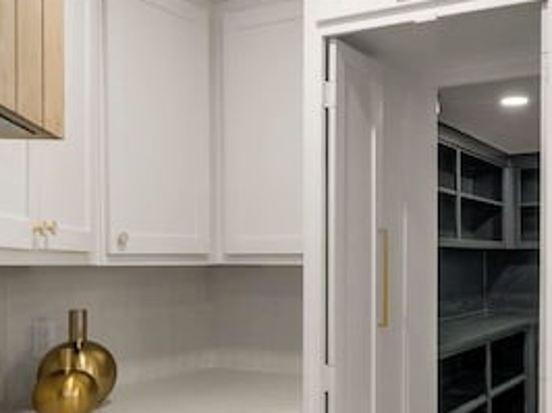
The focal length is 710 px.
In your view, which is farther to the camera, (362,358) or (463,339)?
(463,339)

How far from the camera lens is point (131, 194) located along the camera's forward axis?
2344 mm

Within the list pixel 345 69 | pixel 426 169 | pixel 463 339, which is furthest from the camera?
pixel 463 339

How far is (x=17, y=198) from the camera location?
1.76m

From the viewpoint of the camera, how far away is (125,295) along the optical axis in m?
2.80

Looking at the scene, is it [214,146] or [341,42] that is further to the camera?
[214,146]

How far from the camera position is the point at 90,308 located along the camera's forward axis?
105 inches

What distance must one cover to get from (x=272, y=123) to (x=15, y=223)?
3.40 feet

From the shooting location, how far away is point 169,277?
2.96 metres

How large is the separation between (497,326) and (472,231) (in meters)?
0.69

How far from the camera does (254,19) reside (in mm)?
2620

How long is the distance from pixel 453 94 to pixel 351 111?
3.54 ft

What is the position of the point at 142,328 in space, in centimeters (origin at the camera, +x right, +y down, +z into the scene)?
(-50, 48, 285)

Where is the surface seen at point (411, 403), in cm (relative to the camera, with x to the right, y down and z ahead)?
(49, 72, 249)

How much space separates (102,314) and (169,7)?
110cm

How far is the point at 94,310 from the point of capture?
8.78ft

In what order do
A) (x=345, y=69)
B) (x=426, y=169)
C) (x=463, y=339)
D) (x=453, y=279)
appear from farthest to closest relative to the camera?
(x=453, y=279), (x=463, y=339), (x=426, y=169), (x=345, y=69)

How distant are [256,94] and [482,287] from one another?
3091 millimetres

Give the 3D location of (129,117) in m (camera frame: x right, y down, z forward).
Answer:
(-0.43, -0.27, 2.37)

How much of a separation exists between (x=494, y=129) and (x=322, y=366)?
246cm

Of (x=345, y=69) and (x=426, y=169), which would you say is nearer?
(x=345, y=69)

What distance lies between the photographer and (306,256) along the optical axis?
207cm

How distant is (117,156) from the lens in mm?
2310
